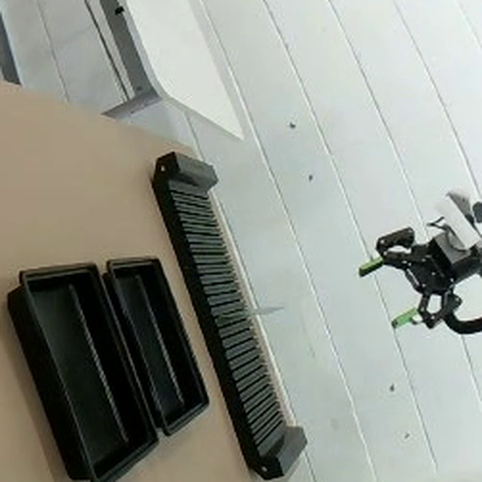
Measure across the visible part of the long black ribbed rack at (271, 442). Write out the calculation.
Actual size ≈ 47.9 cm
Edge pixels: (175, 154), (283, 473)
Apparent size = sqrt((283 - 175)^2 + (473 - 154)^2) = 337 px
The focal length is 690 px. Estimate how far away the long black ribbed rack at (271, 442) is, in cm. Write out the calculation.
Depth = focal length * actual size / apparent size = 690 * 47.9 / 337 = 98.1 cm
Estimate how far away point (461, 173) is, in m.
1.853
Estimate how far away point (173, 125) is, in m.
2.211
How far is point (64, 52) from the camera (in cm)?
248.5
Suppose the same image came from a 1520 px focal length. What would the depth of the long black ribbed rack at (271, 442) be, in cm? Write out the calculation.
Depth = focal length * actual size / apparent size = 1520 * 47.9 / 337 = 216.0 cm
